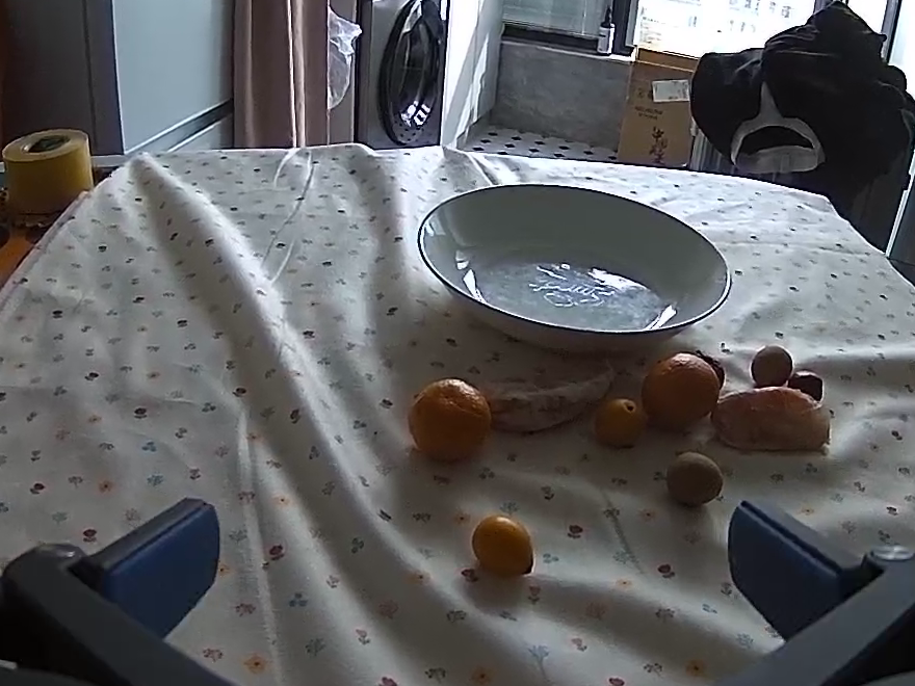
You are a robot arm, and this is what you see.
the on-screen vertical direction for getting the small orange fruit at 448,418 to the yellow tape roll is up
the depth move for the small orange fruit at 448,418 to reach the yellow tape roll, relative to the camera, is farther
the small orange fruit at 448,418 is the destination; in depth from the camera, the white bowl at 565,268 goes closer
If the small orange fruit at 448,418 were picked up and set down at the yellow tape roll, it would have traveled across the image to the left.
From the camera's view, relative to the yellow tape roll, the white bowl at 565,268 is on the right.
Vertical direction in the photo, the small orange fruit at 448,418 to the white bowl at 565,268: up.
